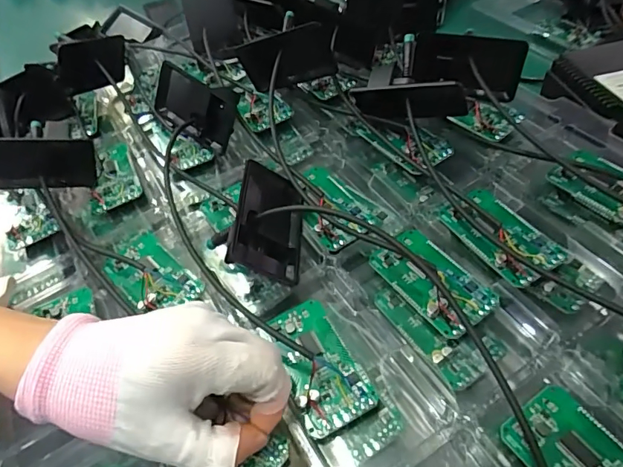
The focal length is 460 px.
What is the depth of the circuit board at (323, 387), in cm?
25.5
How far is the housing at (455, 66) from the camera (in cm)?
36.8
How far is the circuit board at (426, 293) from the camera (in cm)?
27.7
